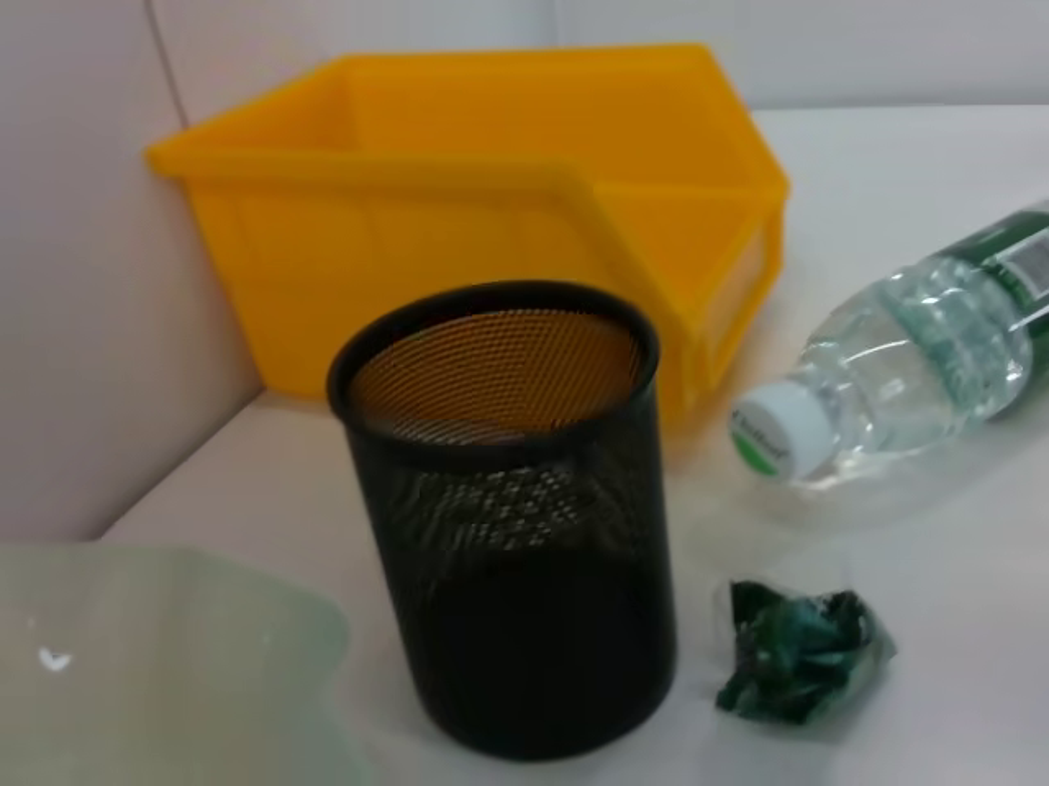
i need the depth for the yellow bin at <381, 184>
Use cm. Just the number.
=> 35.1
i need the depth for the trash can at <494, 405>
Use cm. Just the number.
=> 29.1
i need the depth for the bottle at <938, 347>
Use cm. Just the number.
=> 32.9
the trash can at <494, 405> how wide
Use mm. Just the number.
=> 74
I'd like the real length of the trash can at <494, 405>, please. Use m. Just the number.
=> 0.128
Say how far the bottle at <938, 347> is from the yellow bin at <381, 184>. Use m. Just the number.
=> 0.196
